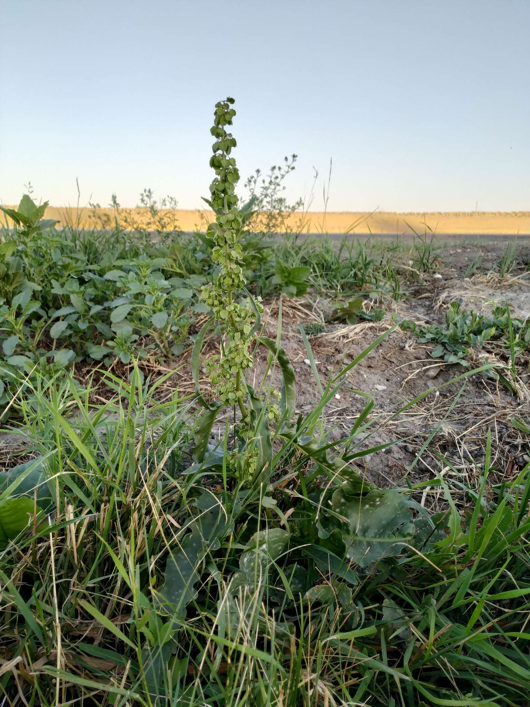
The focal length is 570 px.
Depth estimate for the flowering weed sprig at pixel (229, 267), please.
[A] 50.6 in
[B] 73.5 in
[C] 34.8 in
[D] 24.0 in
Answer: [D] 24.0 in
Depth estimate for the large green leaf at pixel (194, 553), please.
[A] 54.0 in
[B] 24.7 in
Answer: [B] 24.7 in
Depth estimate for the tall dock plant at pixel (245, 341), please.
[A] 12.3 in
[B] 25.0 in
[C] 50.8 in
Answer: [B] 25.0 in
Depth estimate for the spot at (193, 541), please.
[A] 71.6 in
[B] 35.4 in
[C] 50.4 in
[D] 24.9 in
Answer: [D] 24.9 in
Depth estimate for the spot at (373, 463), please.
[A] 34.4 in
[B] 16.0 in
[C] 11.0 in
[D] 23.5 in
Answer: [A] 34.4 in
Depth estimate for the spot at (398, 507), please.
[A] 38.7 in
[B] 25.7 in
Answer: [B] 25.7 in
